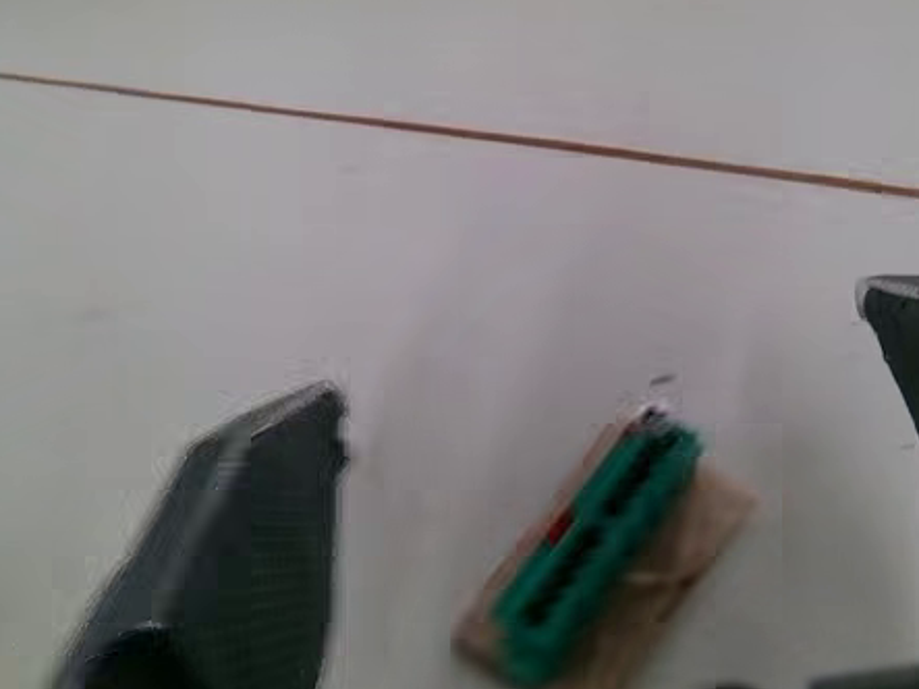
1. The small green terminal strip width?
1.2 centimeters
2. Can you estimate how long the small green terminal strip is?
4.5 centimeters
